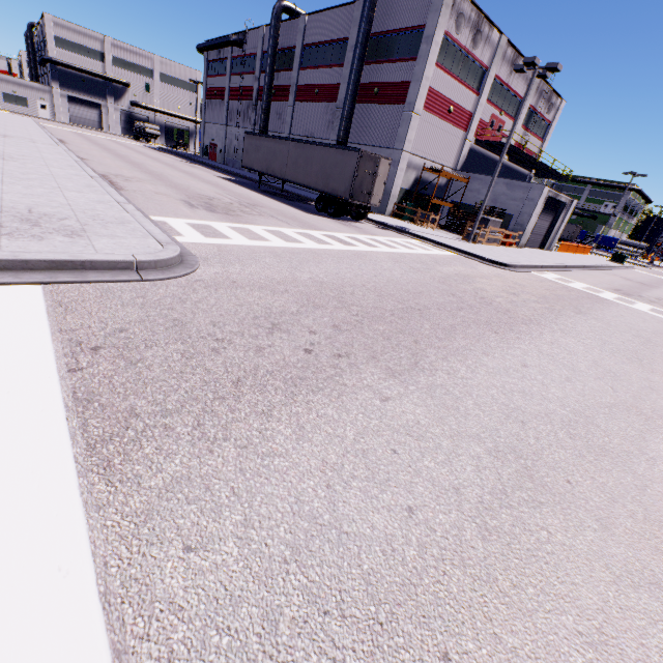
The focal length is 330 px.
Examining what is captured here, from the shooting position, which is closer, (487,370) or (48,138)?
(487,370)

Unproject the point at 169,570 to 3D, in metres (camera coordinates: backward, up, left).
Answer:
(-2.09, -1.51, 1.02)

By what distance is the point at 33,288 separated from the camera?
4.87 metres

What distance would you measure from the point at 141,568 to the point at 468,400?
413 cm

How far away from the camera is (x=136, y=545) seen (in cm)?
218

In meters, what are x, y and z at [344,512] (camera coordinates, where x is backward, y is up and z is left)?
(-2.72, -1.48, -0.11)

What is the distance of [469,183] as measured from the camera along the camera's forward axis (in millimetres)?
29969

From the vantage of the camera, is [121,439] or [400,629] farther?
[121,439]

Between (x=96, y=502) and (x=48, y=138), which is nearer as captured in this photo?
(x=96, y=502)

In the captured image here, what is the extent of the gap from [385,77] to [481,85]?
8.69m

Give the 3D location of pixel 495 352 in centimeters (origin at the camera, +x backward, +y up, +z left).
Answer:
(-655, -42, -324)

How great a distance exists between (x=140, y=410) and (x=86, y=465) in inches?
27.0

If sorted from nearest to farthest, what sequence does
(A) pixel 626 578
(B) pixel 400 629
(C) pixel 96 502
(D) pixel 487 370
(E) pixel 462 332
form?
(B) pixel 400 629 < (C) pixel 96 502 < (A) pixel 626 578 < (D) pixel 487 370 < (E) pixel 462 332

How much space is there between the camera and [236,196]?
65.3 ft

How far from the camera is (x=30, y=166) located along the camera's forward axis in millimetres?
12312

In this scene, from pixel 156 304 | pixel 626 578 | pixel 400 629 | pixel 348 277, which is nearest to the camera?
pixel 400 629

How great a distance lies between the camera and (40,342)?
12.5 feet

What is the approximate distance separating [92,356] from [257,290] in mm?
3403

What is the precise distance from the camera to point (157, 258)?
6352 mm

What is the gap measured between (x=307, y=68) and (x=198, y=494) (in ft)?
132

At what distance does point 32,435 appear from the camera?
2727mm

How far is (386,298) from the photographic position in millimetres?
8156

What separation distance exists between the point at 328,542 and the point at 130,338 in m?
3.47
